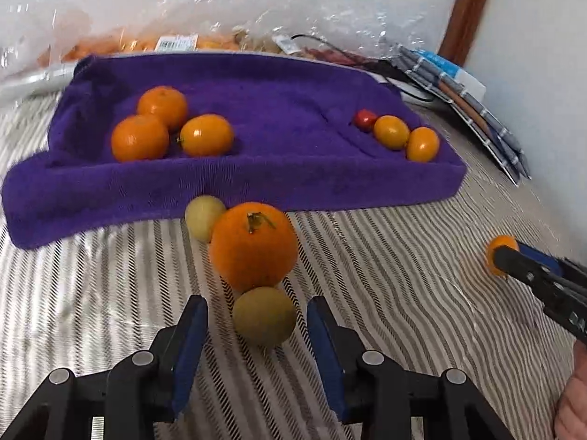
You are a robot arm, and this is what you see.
<question>With fake shallow focus locked on the nearest part of the scene, which of the yellow-green fruit at (263, 314) or the small red fruit at (364, 119) would look crisper?</question>
<answer>The yellow-green fruit.</answer>
<question>If this photo were flipped top-to-bottom, would the yellow-green fruit at (263, 314) be to the left or right of the small red fruit at (364, 119)?</question>
<answer>Left.</answer>
<question>If the small red fruit at (364, 119) gets picked up only if it is not closer to the camera than the yellow-green fruit at (263, 314), does the small red fruit at (364, 119) get picked up?</question>
<answer>Yes.</answer>
<question>Trimming a strip off just one side edge, which side, right or left, would you crop to cut out the yellow-green fruit at (263, 314) but keep the small red fruit at (364, 119)?</question>
<answer>Left.</answer>
